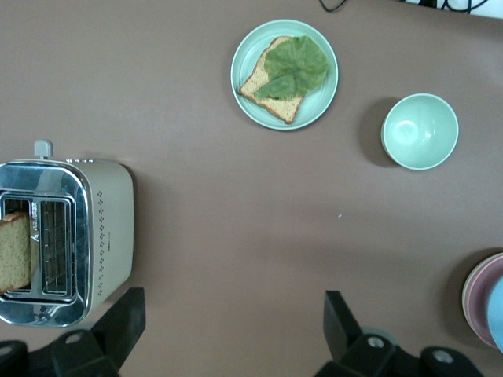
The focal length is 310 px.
[INFO] sideways and up-down TCP shift to the toaster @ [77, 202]: 0.243 metres left / 0.024 metres up
